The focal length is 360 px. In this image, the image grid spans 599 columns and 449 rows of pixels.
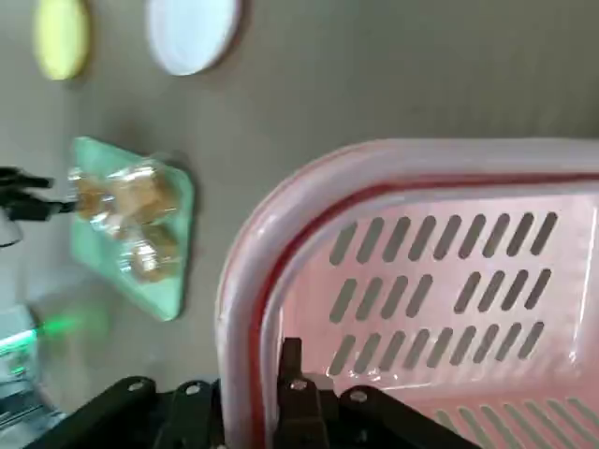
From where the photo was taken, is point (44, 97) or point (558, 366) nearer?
point (558, 366)

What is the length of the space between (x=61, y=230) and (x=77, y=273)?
0.376 feet

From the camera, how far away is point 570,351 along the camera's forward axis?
25.0cm

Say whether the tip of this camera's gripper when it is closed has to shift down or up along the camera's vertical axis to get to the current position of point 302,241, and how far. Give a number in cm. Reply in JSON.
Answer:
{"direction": "up", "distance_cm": 5.1}

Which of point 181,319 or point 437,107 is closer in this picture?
point 437,107

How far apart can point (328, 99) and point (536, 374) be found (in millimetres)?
328

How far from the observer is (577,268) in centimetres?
22.5

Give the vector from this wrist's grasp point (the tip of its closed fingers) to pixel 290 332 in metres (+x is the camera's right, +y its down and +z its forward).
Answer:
(0.003, 0.002, 0.036)

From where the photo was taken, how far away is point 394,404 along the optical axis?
0.10 meters

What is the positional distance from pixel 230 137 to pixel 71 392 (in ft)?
2.75

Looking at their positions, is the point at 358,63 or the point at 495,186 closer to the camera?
the point at 495,186

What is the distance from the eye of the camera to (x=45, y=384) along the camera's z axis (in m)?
1.01

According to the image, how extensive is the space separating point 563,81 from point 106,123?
2.350 feet

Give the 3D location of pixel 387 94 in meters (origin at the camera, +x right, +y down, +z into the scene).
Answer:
(0.091, -0.138, 0.379)

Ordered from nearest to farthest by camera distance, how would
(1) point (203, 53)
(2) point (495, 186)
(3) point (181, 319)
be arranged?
1. (2) point (495, 186)
2. (1) point (203, 53)
3. (3) point (181, 319)

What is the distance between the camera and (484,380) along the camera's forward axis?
0.784 ft

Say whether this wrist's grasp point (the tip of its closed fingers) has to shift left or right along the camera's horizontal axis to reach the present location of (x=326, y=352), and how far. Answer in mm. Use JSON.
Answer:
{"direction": "right", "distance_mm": 24}

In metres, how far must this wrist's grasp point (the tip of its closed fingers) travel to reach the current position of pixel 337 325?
0.07

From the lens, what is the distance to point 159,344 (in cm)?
67.0

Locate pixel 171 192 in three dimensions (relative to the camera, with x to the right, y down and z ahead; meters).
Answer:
(-0.205, -0.054, 0.577)

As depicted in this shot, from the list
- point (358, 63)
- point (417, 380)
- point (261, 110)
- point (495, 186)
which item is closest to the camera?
point (495, 186)

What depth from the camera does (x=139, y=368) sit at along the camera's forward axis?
2.350 feet

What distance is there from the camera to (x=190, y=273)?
59.8cm

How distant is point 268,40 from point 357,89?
148mm

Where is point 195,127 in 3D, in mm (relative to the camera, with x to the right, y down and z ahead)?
(-161, -150, 551)

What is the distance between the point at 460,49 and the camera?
0.34m

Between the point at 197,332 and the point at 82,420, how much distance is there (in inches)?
21.40
